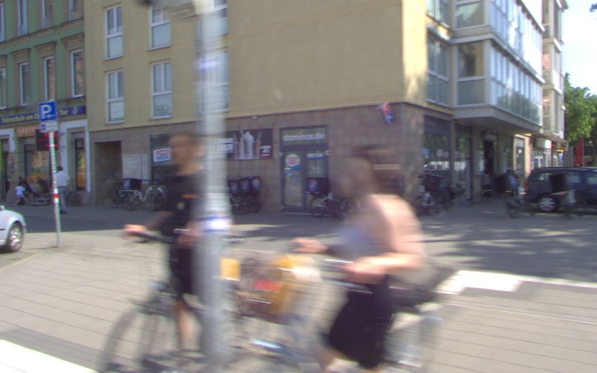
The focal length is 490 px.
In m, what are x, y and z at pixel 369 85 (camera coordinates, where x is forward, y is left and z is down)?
(14.40, -2.14, -2.92)

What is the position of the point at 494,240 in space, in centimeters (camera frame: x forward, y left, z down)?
(971, -399, 106)

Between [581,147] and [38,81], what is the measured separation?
60779 millimetres

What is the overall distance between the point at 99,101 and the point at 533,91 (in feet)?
67.9

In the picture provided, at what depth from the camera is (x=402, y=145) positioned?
45.9 ft

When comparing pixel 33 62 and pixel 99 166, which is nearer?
pixel 99 166

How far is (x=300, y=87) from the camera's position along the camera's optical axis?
624 inches

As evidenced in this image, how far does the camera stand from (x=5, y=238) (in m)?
10.6

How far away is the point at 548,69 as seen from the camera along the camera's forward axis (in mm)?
30275

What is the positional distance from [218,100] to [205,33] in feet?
1.21

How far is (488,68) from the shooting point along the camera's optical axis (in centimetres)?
1674

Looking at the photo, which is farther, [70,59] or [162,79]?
[70,59]

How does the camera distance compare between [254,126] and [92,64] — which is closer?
[254,126]

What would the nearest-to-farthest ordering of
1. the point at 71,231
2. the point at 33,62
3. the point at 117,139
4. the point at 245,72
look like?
the point at 71,231
the point at 245,72
the point at 117,139
the point at 33,62

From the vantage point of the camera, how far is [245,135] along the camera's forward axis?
1736cm

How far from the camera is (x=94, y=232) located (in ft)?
44.6

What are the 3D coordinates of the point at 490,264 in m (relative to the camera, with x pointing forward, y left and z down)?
(7.51, -3.02, 1.18)

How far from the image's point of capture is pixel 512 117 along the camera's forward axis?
19288mm

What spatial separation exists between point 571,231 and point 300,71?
366 inches

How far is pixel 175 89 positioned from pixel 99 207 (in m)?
5.97

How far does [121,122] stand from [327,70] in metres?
10.4

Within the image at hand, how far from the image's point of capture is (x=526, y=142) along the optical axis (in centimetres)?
2908

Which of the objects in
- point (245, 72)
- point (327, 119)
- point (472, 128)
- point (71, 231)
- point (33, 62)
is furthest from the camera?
point (33, 62)
